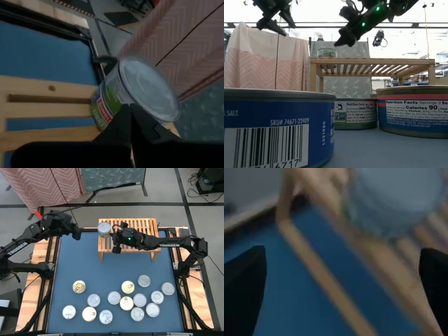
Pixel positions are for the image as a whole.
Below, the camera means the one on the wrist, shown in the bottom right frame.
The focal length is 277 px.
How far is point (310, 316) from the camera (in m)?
0.394
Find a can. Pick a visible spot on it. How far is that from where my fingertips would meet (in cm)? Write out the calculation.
Where the fingertips would meet: at (345, 262), depth ≈ 11.0 cm
Can: at (395, 186), depth ≈ 23.8 cm
Forward = object depth - fingertip depth = 23.8 - 11.0 = 12.8 cm
Right of the fingertips ≈ 5.5 cm
Down from the fingertips ≈ -4.3 cm
Straight-line distance = sqrt(forward^2 + right^2 + down^2) = sqrt(12.8^2 + 5.5^2 + (-4.3)^2) = 14.6 cm
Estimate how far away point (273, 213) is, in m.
0.452
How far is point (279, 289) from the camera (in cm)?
40.4
